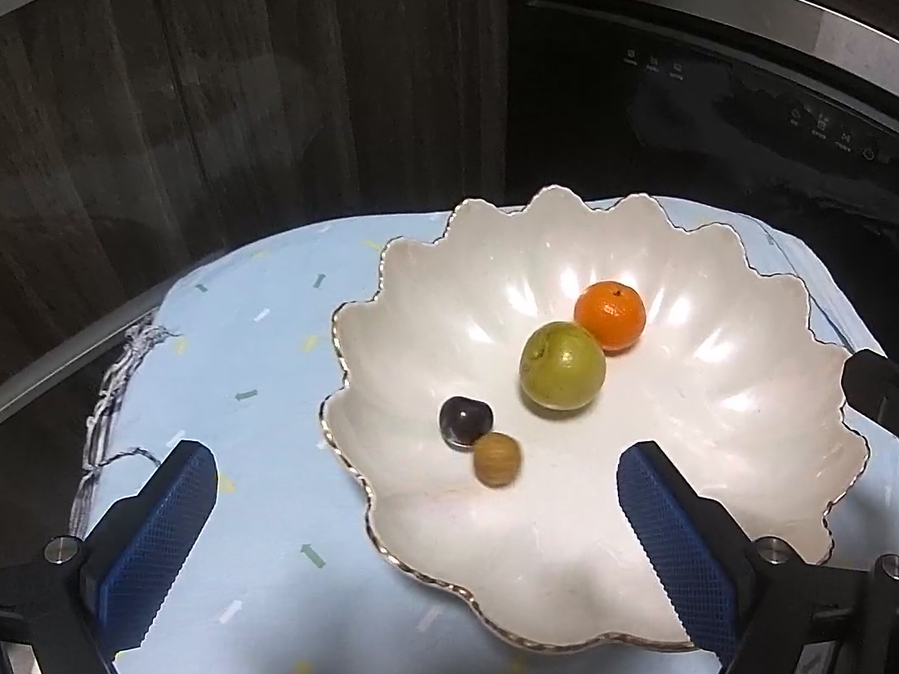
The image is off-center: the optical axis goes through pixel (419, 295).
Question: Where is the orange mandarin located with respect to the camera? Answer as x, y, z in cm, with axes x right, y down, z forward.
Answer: 11.9, 0.5, 28.4

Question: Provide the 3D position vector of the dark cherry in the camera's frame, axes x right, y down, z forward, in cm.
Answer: 2.8, 5.9, 25.2

